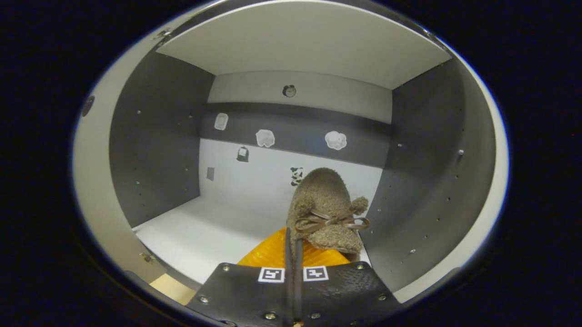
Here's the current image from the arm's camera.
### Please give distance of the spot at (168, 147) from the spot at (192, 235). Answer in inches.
Approximately 9.3 in

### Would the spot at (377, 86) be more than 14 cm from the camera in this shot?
Yes

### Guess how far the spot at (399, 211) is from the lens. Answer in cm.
Approximately 20.1 cm

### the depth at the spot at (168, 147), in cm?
Approximately 25.5 cm

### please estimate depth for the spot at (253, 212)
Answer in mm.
Approximately 399 mm

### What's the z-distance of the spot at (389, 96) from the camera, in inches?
Approximately 10.8 in

